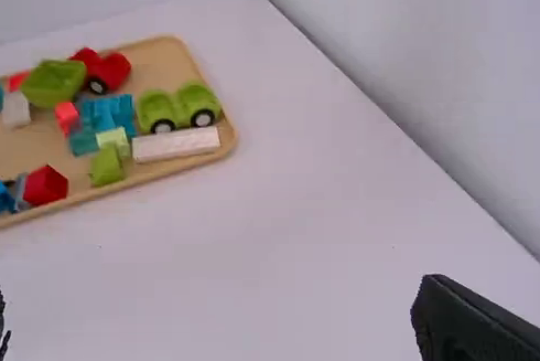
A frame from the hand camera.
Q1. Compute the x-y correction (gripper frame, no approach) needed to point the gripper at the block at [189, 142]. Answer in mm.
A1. left 24 / down 137

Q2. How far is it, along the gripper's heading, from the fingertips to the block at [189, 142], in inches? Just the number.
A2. 14

